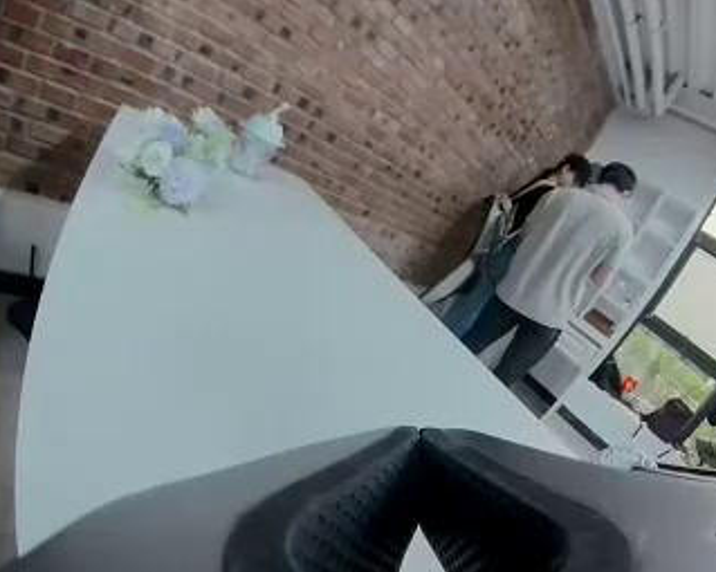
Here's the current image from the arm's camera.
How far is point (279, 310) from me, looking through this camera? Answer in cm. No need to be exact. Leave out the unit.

41

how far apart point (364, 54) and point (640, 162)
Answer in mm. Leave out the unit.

2501

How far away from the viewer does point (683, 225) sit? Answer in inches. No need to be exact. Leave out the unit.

68

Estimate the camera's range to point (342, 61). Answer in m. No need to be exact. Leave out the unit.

1.10

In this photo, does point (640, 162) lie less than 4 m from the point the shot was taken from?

Yes

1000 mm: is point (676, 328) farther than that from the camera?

Yes

